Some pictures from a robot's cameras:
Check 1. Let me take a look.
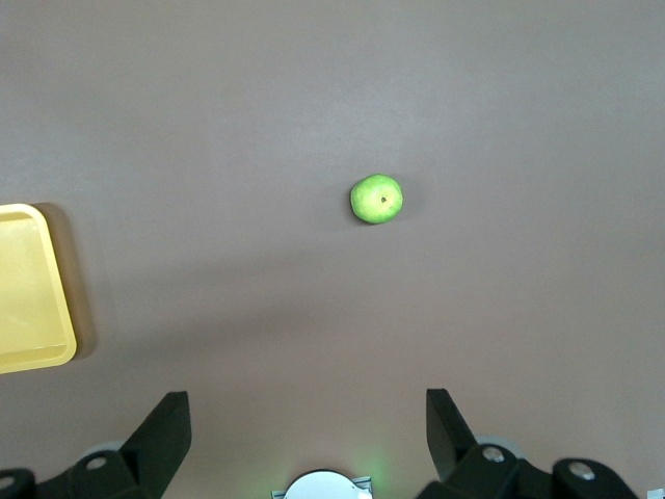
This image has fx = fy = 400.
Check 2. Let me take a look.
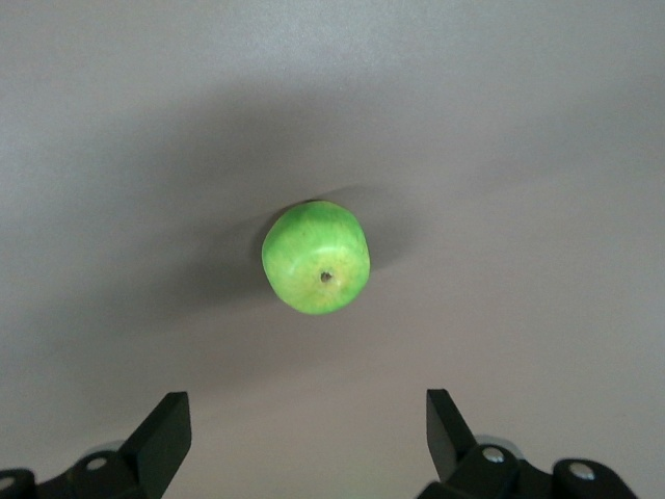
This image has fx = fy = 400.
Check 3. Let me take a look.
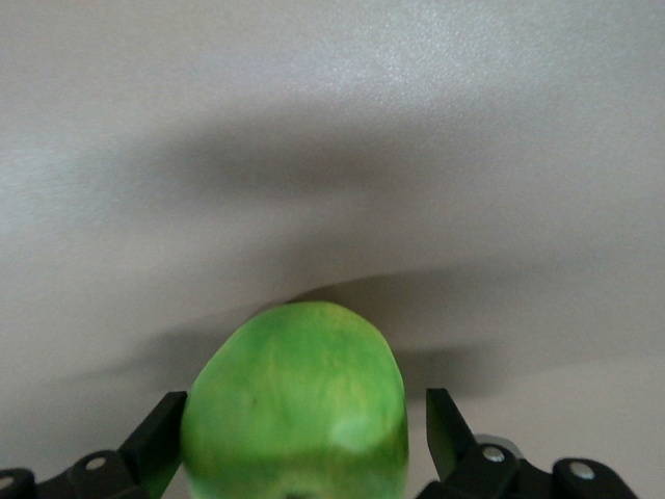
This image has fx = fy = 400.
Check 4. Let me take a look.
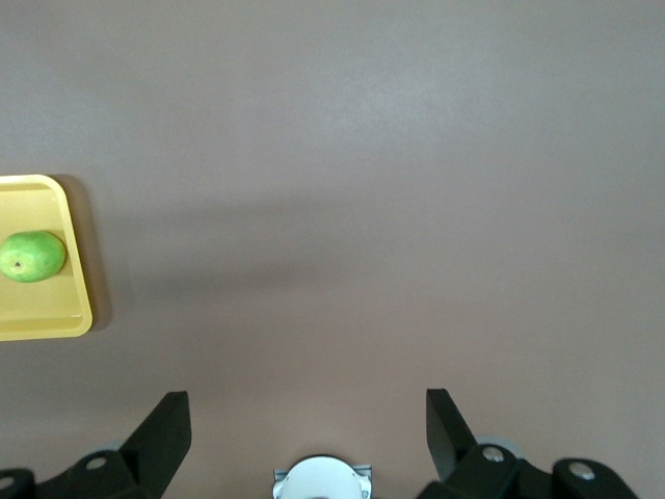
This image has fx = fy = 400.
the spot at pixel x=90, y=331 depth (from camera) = 68.7 centimetres
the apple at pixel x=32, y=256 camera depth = 58.4 centimetres
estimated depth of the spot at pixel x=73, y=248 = 61.4 centimetres
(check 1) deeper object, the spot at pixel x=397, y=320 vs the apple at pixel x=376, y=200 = The spot at pixel x=397, y=320
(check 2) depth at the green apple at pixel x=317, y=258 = 27.0 centimetres
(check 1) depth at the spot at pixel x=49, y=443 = 70.3 centimetres
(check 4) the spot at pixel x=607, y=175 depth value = 62.7 centimetres
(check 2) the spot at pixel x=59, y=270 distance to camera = 32.2 centimetres
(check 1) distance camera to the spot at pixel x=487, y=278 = 69.8 centimetres
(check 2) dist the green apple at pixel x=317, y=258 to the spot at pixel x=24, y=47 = 23.2 centimetres
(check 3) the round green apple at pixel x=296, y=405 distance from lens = 11.8 centimetres
